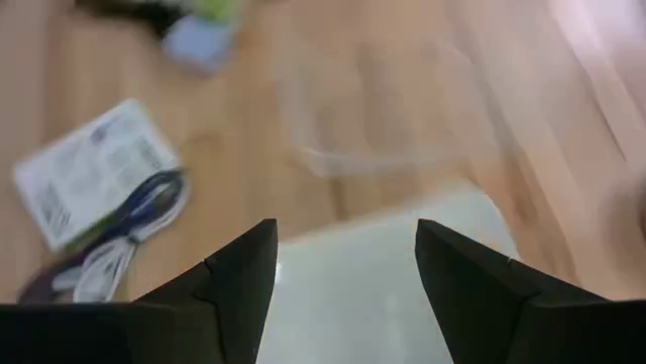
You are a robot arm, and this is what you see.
displacement to the white tray located at <384, 294>, fingertip origin, gripper axes
I need it in millimetres. Tell me briefly.
About 38 mm to the right, 118 mm down and 115 mm forward.
